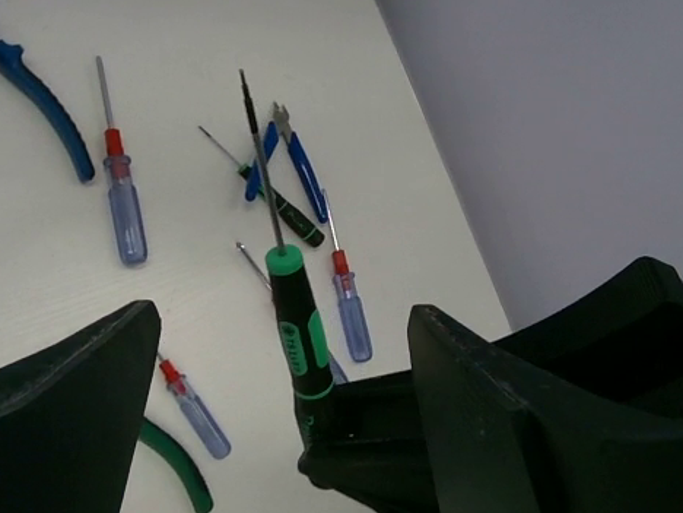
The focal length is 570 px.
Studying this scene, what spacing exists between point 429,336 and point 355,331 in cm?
39.1

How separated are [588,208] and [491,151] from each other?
0.419 feet

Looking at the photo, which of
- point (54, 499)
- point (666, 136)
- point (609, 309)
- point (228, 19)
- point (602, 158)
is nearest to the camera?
point (54, 499)

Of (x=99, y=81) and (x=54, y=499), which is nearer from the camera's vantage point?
(x=54, y=499)

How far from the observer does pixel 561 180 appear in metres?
0.639

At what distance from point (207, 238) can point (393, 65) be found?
0.336 m

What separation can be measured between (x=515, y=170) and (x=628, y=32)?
0.178m

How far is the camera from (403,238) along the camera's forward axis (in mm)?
600

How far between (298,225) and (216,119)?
0.116 m

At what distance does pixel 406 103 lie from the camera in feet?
2.162

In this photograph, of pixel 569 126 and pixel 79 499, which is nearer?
pixel 79 499

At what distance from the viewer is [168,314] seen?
420 millimetres

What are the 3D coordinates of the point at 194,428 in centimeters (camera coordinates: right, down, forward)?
(-10.6, 12.4, 40.7)

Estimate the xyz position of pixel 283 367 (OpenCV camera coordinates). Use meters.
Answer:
(-0.048, 0.092, 0.472)

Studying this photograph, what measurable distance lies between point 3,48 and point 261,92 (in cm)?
22.1

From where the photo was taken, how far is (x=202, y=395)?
42.1 centimetres

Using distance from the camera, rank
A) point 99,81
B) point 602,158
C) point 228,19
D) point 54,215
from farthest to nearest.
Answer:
point 602,158, point 228,19, point 99,81, point 54,215

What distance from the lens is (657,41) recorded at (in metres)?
0.538

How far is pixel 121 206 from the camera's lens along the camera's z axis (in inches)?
15.80

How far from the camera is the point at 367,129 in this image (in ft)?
1.987

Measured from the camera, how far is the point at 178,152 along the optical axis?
1.497ft

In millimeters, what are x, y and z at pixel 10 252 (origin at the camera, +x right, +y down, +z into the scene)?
(-217, -3, 360)

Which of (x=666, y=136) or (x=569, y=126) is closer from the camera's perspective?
(x=666, y=136)
